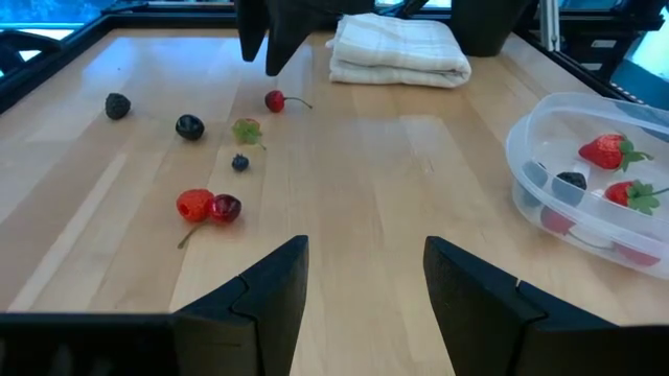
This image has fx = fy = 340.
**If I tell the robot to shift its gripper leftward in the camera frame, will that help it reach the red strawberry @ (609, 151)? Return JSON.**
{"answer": "no"}

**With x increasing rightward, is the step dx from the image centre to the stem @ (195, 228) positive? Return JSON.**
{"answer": "no"}

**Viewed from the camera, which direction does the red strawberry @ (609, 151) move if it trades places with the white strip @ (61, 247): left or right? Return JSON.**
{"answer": "left"}

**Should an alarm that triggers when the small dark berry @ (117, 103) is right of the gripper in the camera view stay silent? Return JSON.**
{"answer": "yes"}

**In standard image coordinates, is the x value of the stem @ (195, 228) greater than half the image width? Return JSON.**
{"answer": "no"}

